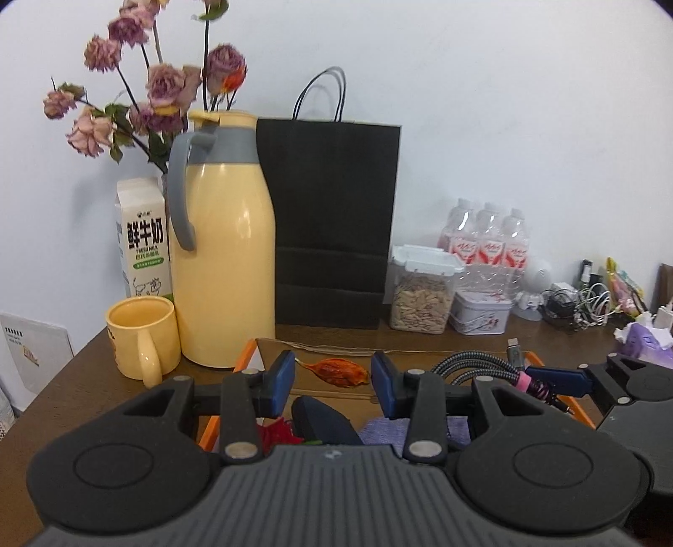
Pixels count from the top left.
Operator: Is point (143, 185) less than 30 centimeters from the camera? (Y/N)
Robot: N
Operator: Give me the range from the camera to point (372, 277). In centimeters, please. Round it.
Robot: 50
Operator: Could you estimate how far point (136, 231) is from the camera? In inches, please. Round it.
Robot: 15
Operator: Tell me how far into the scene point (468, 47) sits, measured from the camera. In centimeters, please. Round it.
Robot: 46
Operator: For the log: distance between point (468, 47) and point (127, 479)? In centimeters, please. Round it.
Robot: 73
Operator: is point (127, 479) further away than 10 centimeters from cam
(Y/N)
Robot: N
